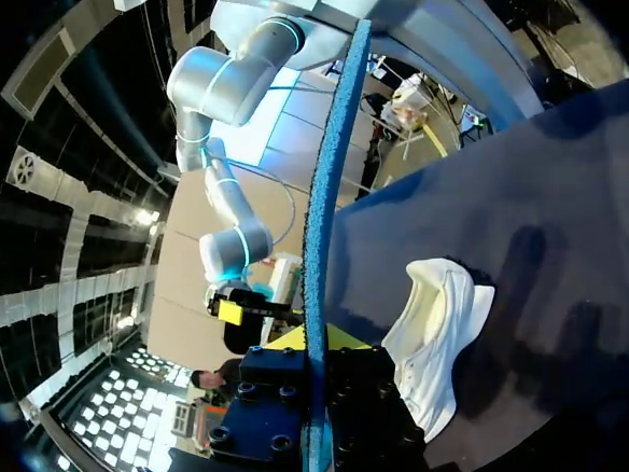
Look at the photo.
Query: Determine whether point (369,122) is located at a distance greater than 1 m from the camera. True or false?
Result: True
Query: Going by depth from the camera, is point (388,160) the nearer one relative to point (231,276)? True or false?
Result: False
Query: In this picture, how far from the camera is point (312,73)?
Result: About 2.33 m
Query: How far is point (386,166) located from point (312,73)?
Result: About 1.52 m
